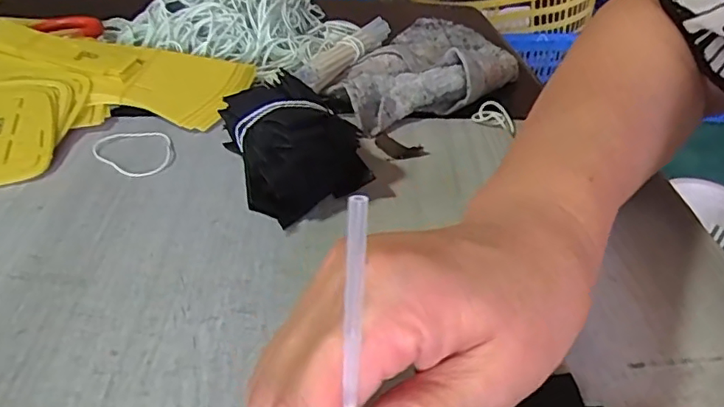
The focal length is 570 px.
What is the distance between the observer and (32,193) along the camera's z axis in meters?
0.330

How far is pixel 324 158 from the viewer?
0.309 m

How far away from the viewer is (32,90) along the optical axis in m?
0.385

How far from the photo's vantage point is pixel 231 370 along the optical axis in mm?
237

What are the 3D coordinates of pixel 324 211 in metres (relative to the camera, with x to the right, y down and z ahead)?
(-0.021, 0.005, 0.320)

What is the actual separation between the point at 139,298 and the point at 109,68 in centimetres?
21.2

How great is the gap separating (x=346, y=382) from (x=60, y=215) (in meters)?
0.237

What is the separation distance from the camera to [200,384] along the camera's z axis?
0.757 feet

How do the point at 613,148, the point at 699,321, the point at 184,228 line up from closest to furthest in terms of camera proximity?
the point at 613,148, the point at 699,321, the point at 184,228

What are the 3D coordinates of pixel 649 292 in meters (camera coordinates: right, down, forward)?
(0.141, 0.044, 0.278)

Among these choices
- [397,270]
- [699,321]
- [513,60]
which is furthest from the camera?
[513,60]

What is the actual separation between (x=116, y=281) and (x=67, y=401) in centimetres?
6.5

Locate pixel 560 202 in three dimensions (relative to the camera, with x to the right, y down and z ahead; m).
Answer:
(0.073, 0.000, 0.208)

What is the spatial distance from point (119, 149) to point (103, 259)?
10.7cm

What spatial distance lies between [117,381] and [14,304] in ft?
0.238

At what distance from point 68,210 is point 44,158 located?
54 millimetres

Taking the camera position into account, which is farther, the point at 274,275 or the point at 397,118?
the point at 397,118

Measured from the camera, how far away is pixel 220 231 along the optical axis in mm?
306

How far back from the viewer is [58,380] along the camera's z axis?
0.760 ft

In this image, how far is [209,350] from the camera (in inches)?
9.62

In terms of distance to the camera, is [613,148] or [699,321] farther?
[699,321]

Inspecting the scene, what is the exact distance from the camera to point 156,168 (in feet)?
1.150

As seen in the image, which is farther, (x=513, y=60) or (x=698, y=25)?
(x=513, y=60)
